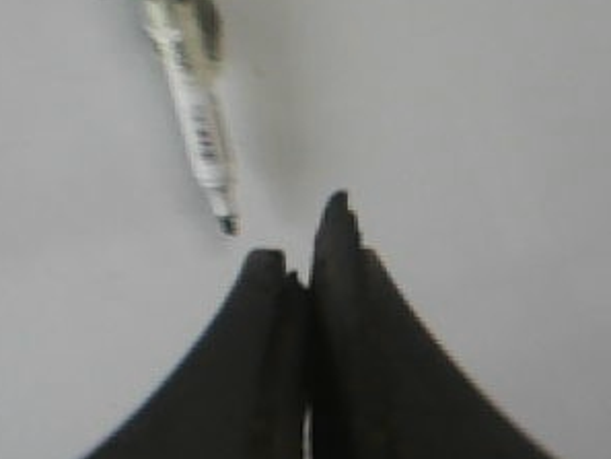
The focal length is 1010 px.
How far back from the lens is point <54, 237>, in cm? 40.6 cm
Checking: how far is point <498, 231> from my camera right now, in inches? 17.1 in
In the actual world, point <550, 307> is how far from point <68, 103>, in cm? 22.4 cm
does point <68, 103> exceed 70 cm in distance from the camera nope
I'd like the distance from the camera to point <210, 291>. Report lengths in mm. 424 mm
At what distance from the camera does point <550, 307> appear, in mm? 451 mm
